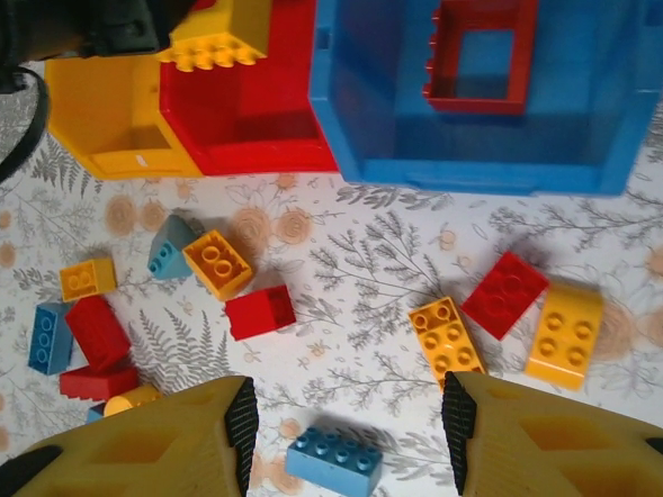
If a vertical line through the gripper splits the frame and I delete the piece lacking the red frame lego at [523, 52], is it the right or left piece that gets deleted?
Answer: left
Would a leftward sideways sweep of the gripper, in the camera's view, be the direction that could clip the red brick at [507, 291]?
Answer: no
If the photo were rotated 90 degrees clockwise, would the blue brick at [333, 460] appear above or below the red brick at [507, 291]?
Answer: above
From the viewpoint of someone standing in front of the camera but facing away from the lens, on which side, right or left, does the blue brick at [333, 460] sit relative to the orange brick at [447, 340]?
Answer: left
If the red frame lego at [523, 52] were moved to the opposite side of the gripper, would it then be to the right of the gripper from the camera's view?
Answer: no
